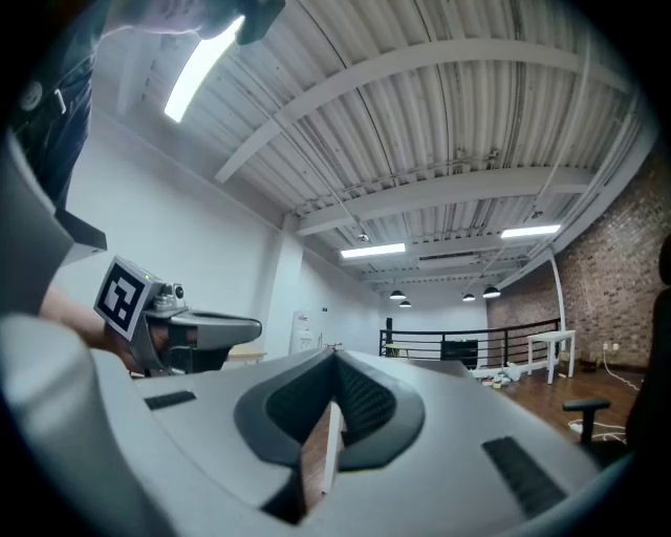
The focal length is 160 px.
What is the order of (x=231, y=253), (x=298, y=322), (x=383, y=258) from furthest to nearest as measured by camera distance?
(x=383, y=258)
(x=298, y=322)
(x=231, y=253)

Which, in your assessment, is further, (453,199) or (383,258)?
(383,258)

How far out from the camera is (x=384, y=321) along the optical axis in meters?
6.35

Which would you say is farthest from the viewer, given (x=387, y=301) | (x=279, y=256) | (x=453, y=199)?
(x=387, y=301)

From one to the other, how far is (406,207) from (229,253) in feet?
8.61

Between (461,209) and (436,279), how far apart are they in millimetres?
3968

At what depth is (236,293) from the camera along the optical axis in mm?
2129

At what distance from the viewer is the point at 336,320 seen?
4.29m

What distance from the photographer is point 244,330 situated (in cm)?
17.1

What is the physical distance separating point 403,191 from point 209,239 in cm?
279.6

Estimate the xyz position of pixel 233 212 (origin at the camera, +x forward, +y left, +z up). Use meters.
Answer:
(2.145, 1.597, 0.855)

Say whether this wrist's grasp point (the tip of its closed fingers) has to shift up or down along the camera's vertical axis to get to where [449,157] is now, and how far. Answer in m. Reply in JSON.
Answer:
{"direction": "up", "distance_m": 1.424}

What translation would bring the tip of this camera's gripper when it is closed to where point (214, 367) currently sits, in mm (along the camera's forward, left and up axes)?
(50, 152, -79)

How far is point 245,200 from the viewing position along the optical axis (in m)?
2.24

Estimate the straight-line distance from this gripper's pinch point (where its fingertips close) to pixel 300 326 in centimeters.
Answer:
307.2

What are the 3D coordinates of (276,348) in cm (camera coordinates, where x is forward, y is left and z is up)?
(232.2, 96.8, -132.6)

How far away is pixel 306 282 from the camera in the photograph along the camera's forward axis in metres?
3.46

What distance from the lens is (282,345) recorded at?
2441mm

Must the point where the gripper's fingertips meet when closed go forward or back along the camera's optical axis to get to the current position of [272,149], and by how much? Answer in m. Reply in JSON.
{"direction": "forward", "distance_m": 1.581}

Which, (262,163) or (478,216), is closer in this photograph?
(262,163)

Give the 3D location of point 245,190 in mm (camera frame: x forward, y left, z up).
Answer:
(2224, 1461, 1250)

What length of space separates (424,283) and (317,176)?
5.62m

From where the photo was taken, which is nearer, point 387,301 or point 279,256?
point 279,256

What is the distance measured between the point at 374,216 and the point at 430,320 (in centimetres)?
506.2

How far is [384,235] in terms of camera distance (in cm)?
344.3

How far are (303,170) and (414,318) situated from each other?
6.04 m

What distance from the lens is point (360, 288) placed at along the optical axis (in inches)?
225.55
